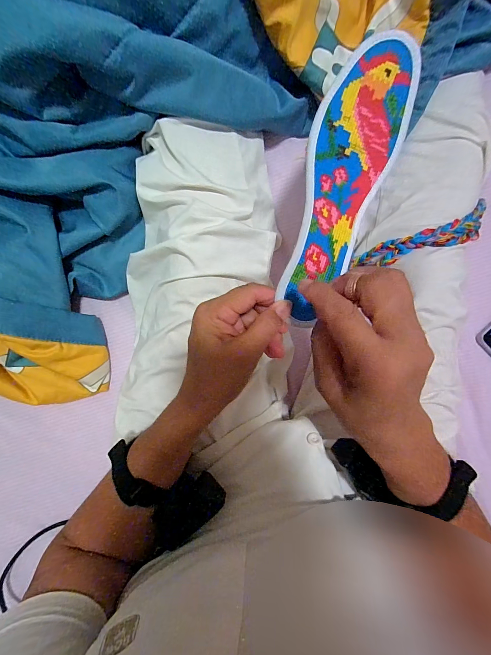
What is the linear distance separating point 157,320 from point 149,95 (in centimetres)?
22.8

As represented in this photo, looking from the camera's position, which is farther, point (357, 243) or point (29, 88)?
point (357, 243)

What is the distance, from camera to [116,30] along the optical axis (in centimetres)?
23.7

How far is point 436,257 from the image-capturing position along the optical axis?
0.974ft

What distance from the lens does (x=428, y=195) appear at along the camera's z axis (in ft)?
1.040

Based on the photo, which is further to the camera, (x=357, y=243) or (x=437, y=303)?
(x=357, y=243)

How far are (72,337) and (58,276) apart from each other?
0.074 meters

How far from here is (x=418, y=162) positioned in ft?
1.084

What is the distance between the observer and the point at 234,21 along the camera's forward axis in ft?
0.931

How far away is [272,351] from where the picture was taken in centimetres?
24.0

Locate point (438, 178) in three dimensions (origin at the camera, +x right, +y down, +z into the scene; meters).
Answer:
(0.220, -0.169, 0.317)

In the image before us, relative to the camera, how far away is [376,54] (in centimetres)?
22.3

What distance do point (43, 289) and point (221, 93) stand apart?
28.5 centimetres

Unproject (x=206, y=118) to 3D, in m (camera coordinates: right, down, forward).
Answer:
(-0.042, -0.228, 0.304)

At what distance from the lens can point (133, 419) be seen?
0.322m

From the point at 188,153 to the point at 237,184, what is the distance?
61 mm

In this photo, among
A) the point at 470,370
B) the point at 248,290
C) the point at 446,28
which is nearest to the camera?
the point at 248,290

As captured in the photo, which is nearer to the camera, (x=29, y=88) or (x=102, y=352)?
(x=29, y=88)

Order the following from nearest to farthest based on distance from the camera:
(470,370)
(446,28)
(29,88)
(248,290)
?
1. (248,290)
2. (29,88)
3. (446,28)
4. (470,370)

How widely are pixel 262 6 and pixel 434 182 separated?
253 mm

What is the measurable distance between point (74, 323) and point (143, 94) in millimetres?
257

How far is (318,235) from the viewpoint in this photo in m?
0.230

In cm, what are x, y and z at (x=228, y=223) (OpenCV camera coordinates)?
(-1.8, -11.0, 29.5)
